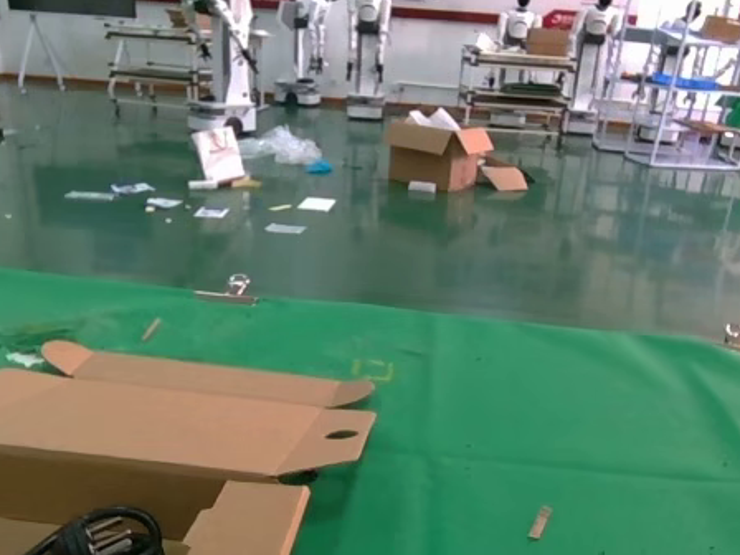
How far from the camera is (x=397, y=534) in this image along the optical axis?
1.375 ft

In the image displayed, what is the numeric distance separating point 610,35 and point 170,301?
17.837 ft

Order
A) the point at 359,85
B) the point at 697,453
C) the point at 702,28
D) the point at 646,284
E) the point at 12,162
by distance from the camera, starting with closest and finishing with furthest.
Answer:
the point at 697,453
the point at 646,284
the point at 12,162
the point at 702,28
the point at 359,85

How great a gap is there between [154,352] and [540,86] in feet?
17.78

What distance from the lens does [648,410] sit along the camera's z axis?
1.904 feet

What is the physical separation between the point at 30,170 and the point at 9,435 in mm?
4076

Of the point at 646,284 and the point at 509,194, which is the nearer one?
the point at 646,284

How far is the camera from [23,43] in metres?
6.17

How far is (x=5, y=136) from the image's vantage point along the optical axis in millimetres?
4776

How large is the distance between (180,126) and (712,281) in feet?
13.59

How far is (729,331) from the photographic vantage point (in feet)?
8.22

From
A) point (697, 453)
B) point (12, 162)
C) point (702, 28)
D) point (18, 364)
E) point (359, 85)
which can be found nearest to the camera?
point (697, 453)

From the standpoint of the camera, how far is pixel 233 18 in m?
5.00

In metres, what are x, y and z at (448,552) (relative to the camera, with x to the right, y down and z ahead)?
(0.051, 0.178, 0.407)

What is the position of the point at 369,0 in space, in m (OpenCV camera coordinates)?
(-0.001, -2.371, 5.680)

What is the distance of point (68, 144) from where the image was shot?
184.00 inches

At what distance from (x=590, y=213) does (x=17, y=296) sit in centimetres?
355.3

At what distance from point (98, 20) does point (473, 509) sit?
259.31 inches

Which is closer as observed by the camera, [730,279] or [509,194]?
[730,279]

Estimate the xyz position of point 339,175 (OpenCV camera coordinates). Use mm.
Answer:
(-198, -671, 4372)

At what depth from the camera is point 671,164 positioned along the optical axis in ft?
15.86

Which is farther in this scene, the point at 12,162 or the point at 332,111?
the point at 332,111

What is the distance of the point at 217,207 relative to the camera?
3621 mm
